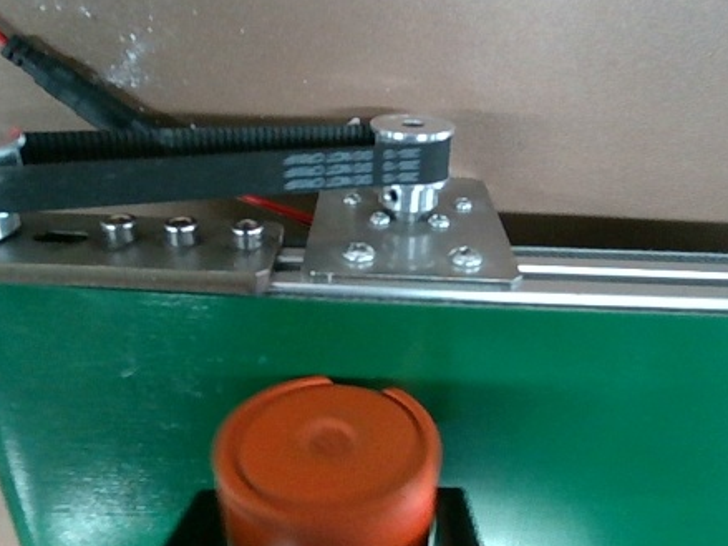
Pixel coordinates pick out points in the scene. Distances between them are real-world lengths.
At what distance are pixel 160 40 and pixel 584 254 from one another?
12.9 centimetres

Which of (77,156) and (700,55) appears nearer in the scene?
(77,156)

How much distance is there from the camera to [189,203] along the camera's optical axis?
0.20m

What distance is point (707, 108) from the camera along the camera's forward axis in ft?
0.62

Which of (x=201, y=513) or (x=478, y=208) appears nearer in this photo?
(x=201, y=513)

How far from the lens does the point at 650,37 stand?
179 mm

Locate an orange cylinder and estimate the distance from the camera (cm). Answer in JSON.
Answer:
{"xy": [329, 511], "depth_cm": 11.0}

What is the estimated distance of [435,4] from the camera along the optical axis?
6.90 inches

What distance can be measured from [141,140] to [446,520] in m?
0.11

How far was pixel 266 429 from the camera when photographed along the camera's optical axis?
0.13 m

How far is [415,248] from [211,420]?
6.5cm

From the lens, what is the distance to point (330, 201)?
170 millimetres

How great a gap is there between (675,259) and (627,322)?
0.101ft

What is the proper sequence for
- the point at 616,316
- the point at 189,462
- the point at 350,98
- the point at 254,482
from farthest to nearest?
the point at 350,98 → the point at 189,462 → the point at 616,316 → the point at 254,482

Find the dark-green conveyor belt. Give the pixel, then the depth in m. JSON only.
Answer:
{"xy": [632, 440], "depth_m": 0.159}

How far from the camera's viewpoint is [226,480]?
4.73 inches

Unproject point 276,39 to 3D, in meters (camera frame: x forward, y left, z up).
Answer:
(0.180, 0.025, 0.065)

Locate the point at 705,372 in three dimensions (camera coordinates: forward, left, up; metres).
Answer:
(0.149, -0.080, -0.023)

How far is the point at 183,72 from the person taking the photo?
185 mm
